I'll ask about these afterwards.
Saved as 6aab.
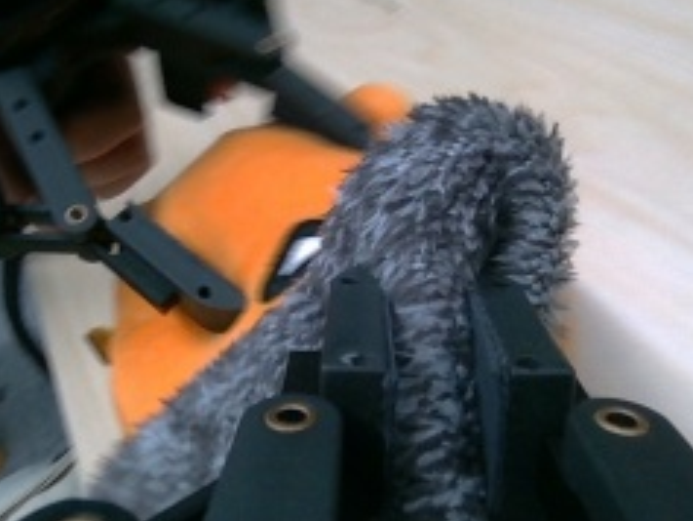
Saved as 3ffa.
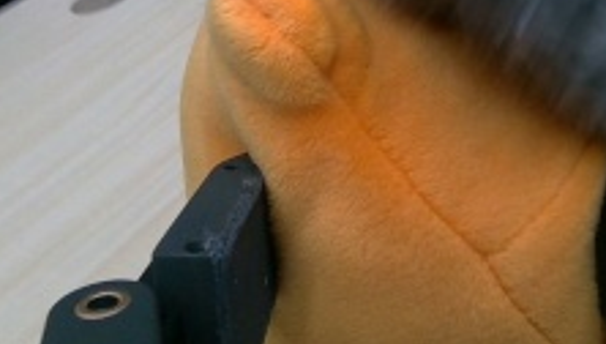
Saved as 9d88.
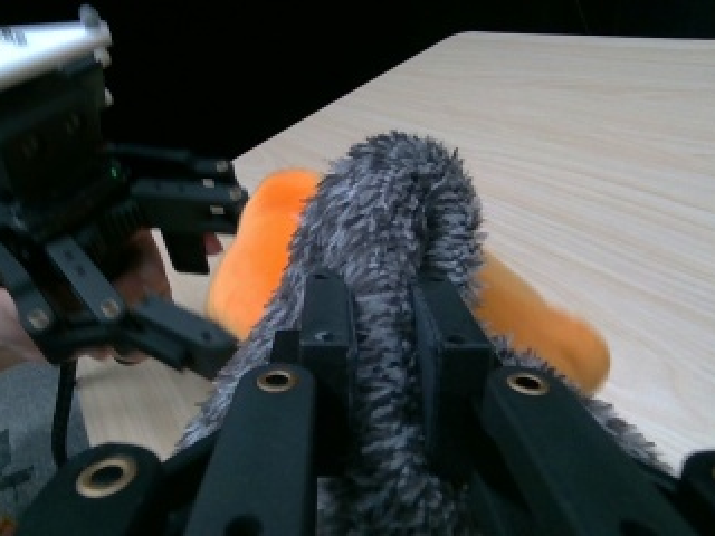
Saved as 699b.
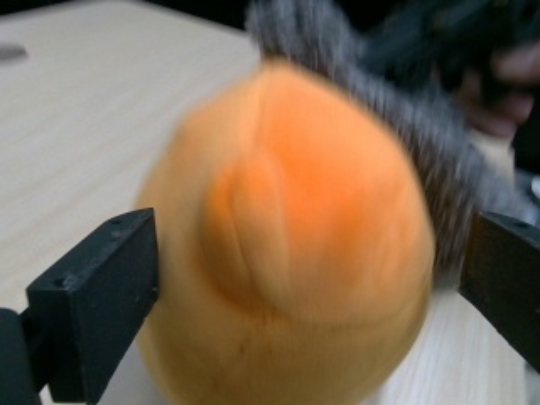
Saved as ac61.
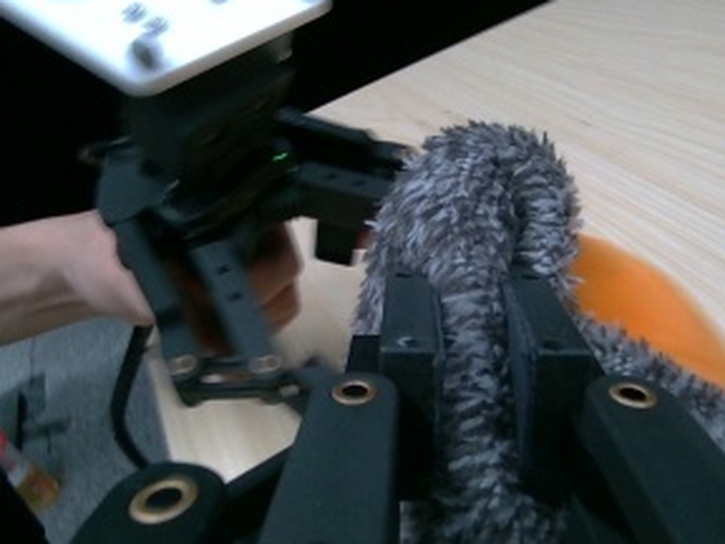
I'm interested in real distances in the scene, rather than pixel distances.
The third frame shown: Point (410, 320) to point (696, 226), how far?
About 27.4 centimeters.
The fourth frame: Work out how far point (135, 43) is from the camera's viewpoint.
I'd estimate 44.9 centimeters.
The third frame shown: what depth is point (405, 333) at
Roughly 8.6 centimeters from the viewpoint.
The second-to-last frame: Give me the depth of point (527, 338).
It's about 7.6 centimeters away.
